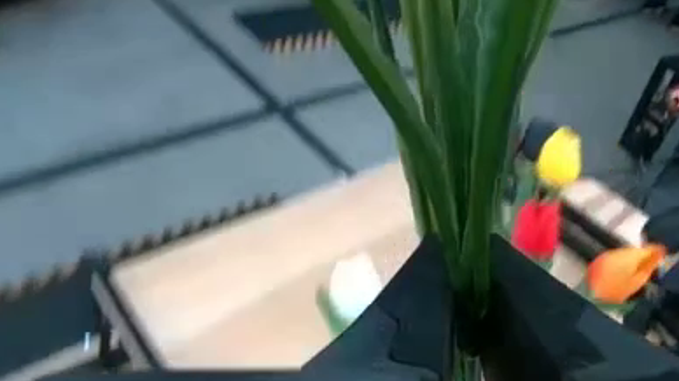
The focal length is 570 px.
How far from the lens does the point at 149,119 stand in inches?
94.88

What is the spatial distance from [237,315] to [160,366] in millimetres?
71

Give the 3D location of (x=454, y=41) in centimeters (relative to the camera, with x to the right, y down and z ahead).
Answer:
(2.0, -2.6, 9.5)

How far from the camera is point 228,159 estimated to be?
2269 millimetres

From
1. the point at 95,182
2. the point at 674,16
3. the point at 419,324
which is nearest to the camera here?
the point at 419,324

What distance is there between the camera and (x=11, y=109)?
236.4cm

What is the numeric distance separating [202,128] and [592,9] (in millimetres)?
3125

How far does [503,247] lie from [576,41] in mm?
3891

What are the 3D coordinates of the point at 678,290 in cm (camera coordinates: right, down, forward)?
(34.1, 10.3, 53.4)

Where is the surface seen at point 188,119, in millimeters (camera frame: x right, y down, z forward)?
(-614, -296, 2437)

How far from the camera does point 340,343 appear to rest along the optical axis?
67 mm

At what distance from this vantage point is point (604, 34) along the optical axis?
367.2cm

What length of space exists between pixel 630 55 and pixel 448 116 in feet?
13.041

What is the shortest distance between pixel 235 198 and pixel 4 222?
0.701 m

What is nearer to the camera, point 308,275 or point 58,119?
point 308,275

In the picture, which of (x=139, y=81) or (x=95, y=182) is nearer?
(x=95, y=182)

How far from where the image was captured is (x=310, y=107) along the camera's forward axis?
2.590m

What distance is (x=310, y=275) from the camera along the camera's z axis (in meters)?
0.548

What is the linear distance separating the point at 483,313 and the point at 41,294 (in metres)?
0.687

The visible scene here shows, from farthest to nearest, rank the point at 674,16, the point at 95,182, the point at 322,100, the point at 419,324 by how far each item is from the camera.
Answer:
1. the point at 674,16
2. the point at 322,100
3. the point at 95,182
4. the point at 419,324

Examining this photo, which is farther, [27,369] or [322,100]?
[322,100]

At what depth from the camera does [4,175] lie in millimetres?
2082

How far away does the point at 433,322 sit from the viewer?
0.229 ft
